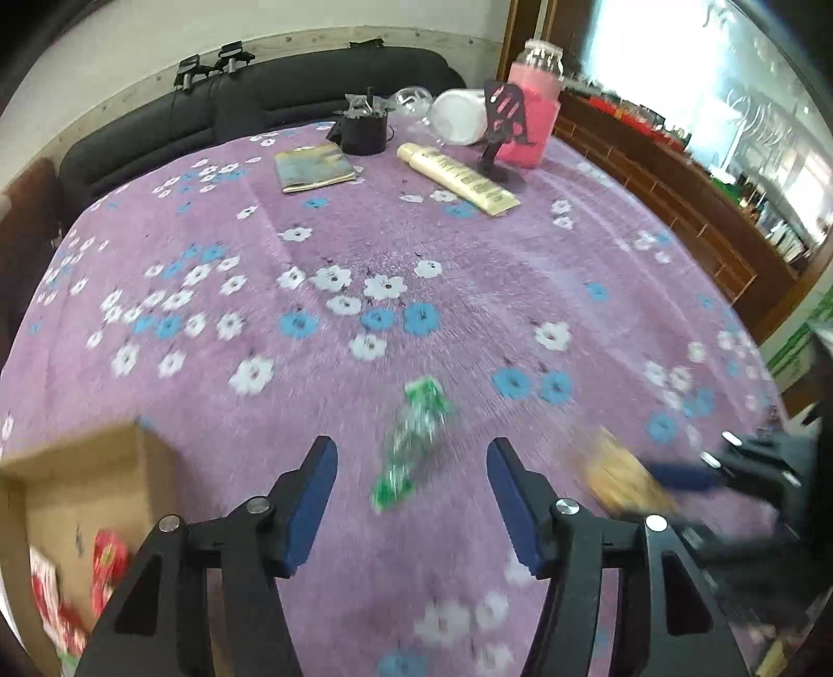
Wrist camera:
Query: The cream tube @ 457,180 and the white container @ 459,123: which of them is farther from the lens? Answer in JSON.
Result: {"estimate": "white container"}
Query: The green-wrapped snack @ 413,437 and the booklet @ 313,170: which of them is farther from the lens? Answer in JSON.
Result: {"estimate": "booklet"}
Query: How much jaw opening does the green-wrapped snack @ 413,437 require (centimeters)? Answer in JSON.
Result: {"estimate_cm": 2.2}
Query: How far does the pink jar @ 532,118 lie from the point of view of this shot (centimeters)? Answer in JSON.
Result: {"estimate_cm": 27.9}
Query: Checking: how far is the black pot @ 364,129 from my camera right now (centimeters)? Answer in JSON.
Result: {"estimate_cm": 30.5}
